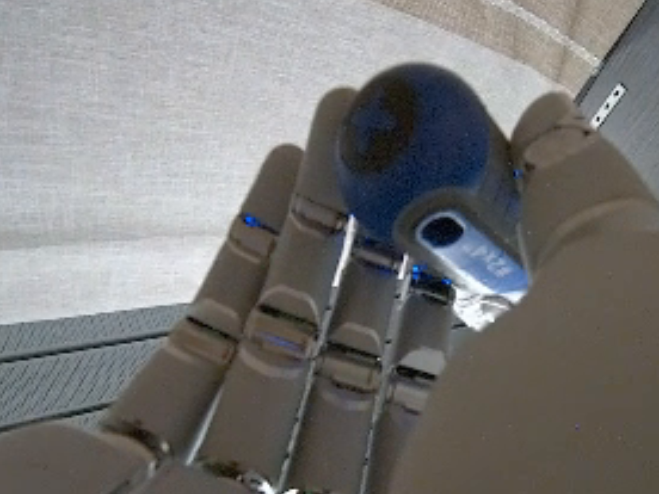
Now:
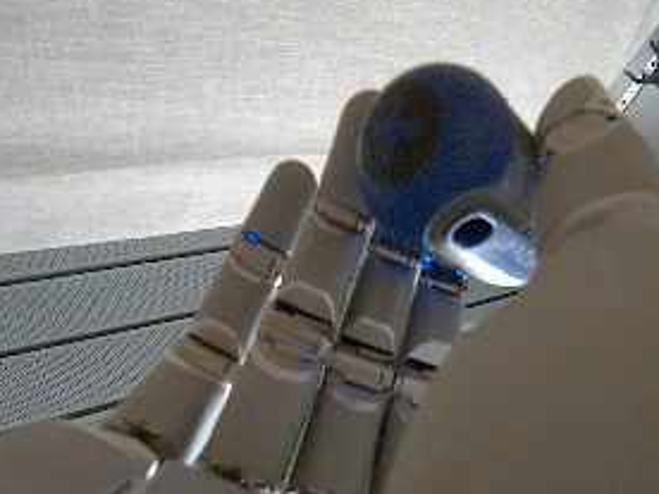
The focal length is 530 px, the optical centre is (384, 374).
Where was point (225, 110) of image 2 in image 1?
[144, 193]
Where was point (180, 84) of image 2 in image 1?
[96, 167]
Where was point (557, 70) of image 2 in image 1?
hidden
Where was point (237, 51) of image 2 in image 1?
[155, 137]
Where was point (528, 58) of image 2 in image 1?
hidden
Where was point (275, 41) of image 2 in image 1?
[193, 130]
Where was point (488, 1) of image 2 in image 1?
hidden
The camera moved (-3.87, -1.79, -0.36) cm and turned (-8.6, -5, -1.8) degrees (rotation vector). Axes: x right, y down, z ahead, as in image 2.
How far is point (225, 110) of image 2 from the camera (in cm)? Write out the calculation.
In image 1: (144, 193)
Lens distortion: small, but non-square pixels can throw off triangulation
Depth ≈ 64.6 cm
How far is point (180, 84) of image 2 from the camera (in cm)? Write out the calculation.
In image 1: (96, 167)
Lens distortion: small, but non-square pixels can throw off triangulation
Depth ≈ 59.2 cm
